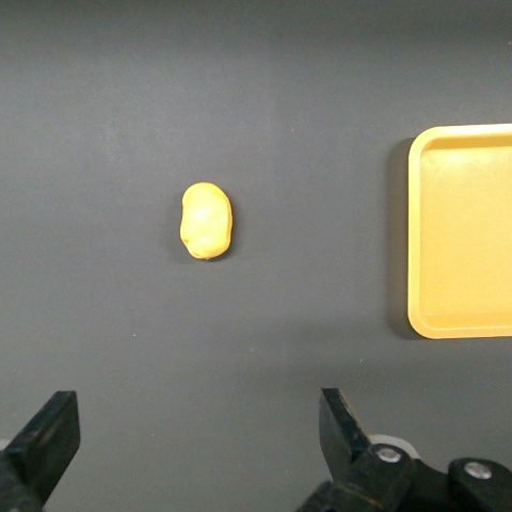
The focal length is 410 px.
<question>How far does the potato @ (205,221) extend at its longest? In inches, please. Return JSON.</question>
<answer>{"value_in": 3.8}</answer>
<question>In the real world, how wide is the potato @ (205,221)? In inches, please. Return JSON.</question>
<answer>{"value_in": 2.5}</answer>
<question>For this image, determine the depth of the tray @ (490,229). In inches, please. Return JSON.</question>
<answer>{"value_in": 20.8}</answer>
